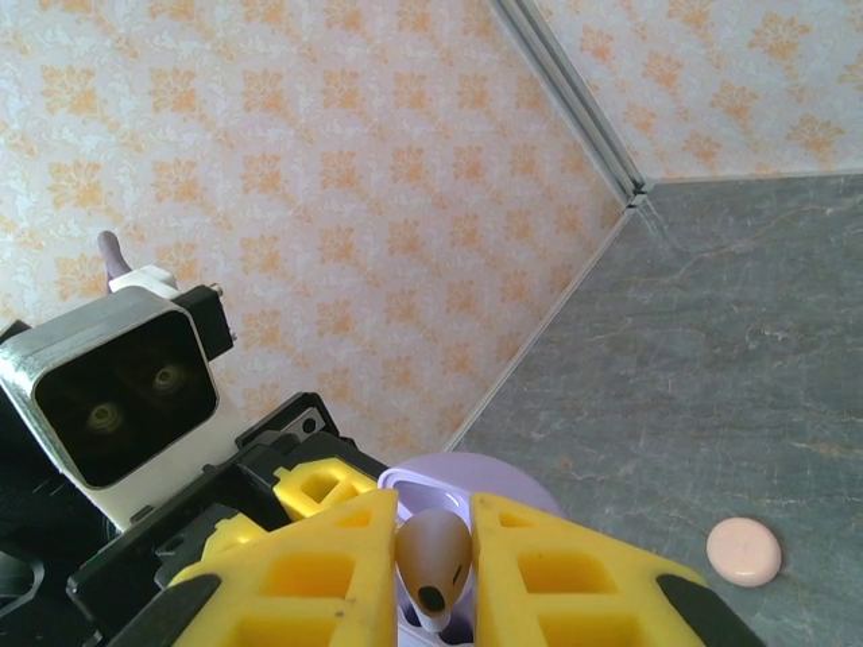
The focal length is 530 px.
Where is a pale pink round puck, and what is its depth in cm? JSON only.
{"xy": [745, 553], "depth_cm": 38.5}
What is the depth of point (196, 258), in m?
0.61
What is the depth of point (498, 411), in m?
0.70
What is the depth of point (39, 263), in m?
0.54
